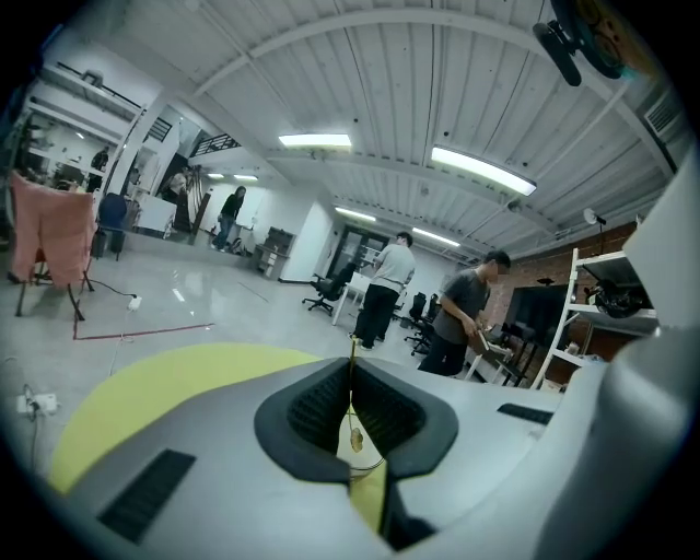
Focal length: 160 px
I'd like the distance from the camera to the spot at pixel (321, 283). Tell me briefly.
Looks like 3.29 m.
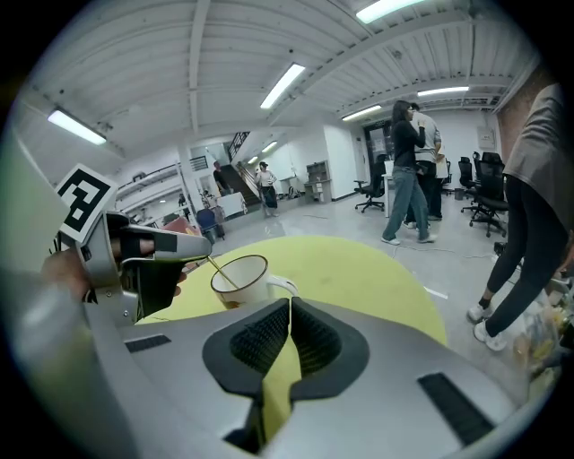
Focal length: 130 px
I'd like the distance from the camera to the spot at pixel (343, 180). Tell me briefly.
Looks like 4.56 m.
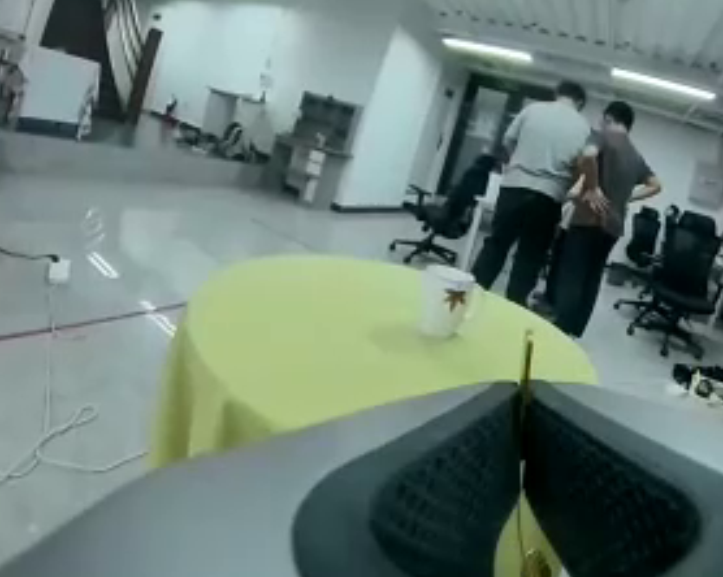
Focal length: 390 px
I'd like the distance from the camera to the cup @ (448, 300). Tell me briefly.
Looks like 0.62 m.
